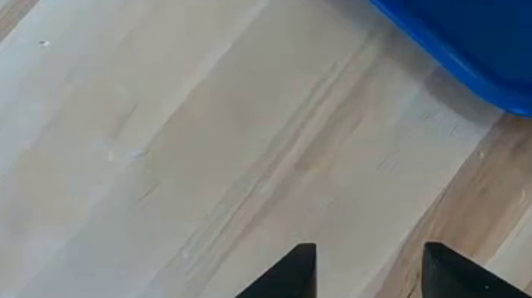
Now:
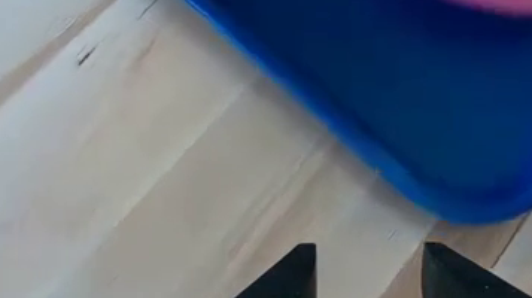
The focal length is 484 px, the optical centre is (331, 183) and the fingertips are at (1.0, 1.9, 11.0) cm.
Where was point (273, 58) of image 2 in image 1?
out of view
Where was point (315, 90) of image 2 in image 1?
out of view
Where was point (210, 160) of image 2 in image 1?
[257, 54]
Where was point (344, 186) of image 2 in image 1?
[399, 82]
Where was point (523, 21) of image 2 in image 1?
out of view
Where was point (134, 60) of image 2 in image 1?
out of view
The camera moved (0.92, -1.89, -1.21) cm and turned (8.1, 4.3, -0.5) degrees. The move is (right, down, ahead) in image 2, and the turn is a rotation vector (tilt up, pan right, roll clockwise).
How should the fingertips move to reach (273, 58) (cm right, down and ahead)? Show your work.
Match in image 1: out of view, so can't triangulate
Depth by eye: about 27.0 cm
Right of the camera = (x - centre x) * depth / focal length = (273 - 331) * 27.0 / 484 = -3.2 cm
Down from the camera = (y - centre y) * depth / focal length = (58 - 183) * 27.0 / 484 = -7.0 cm
From the fingertips = (right, down, depth) - fingertips = (-3.2, -7.0, 27.0) - (1.0, 1.9, 11.0) = (-4.2, -8.9, 16.0) cm
Between the fingers? no
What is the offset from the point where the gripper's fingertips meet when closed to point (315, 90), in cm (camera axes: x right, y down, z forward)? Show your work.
Match in image 1: out of view, so can't triangulate
Depth by eye: about 27.6 cm
Right of the camera = (x - centre x) * depth / focal length = (315 - 331) * 27.6 / 484 = -0.9 cm
Down from the camera = (y - centre y) * depth / focal length = (90 - 183) * 27.6 / 484 = -5.3 cm
From the fingertips = (right, down, depth) - fingertips = (-0.9, -5.3, 27.6) - (1.0, 1.9, 11.0) = (-1.9, -7.2, 16.6) cm
Between the fingers? no
